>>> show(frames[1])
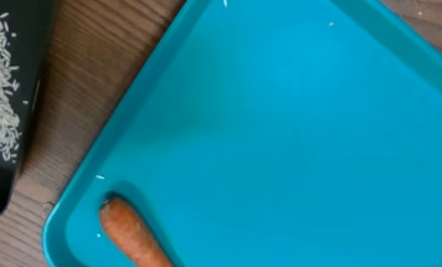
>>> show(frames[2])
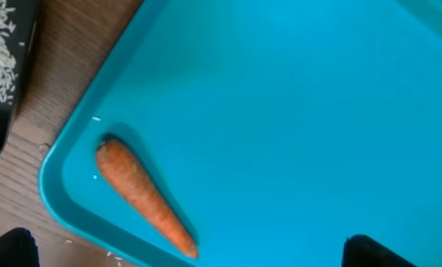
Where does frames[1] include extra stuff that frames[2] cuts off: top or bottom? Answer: top
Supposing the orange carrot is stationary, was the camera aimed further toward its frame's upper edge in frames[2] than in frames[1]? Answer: no
